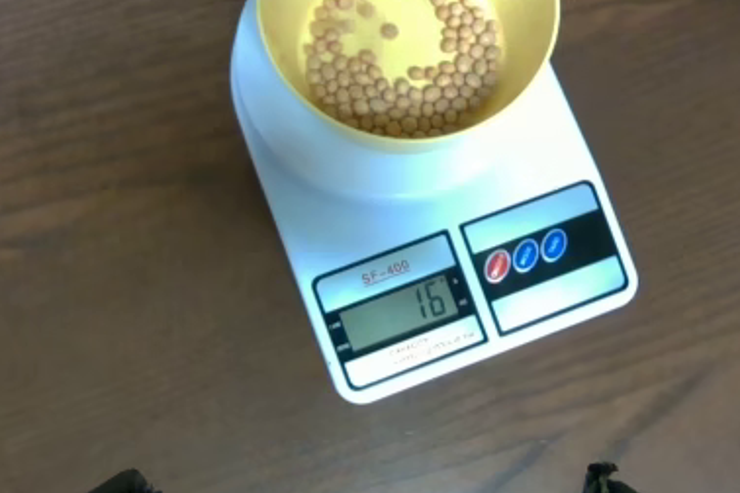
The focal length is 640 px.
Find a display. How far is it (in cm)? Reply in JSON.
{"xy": [416, 304], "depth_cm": 29.4}
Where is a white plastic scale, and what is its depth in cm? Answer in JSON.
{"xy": [455, 243], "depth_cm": 29.6}
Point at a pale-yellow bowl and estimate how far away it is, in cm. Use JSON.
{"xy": [523, 4], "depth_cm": 26.8}
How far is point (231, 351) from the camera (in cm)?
30.6
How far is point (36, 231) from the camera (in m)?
0.31
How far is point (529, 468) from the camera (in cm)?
29.9
